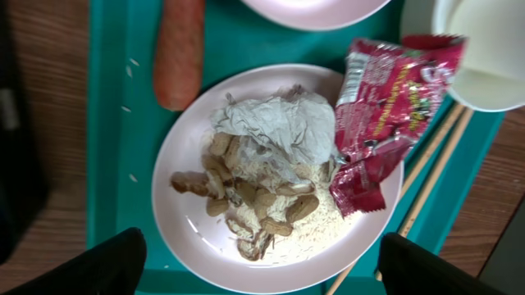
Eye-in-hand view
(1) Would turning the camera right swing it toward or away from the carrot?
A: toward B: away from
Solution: B
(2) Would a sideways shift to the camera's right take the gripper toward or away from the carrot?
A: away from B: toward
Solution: A
